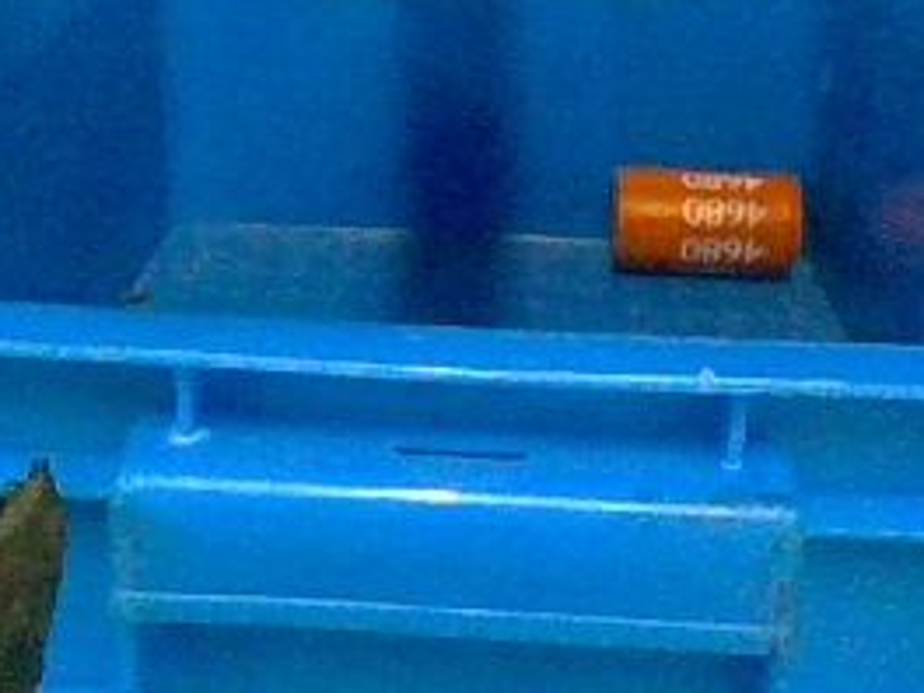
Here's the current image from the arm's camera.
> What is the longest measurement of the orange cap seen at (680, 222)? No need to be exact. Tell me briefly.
It's 8 cm long.
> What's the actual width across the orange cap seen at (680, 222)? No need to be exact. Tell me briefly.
That'd be about 4 cm.
